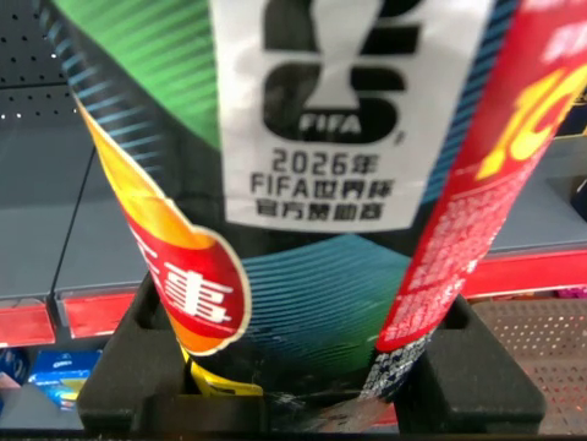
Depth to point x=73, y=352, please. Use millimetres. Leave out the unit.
601

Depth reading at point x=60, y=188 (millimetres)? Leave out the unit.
416

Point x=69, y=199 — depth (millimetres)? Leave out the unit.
404

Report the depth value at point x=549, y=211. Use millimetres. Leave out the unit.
442

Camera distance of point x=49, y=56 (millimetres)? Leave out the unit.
440

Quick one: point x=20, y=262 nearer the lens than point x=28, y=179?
Yes

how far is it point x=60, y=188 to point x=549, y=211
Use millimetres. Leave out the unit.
527

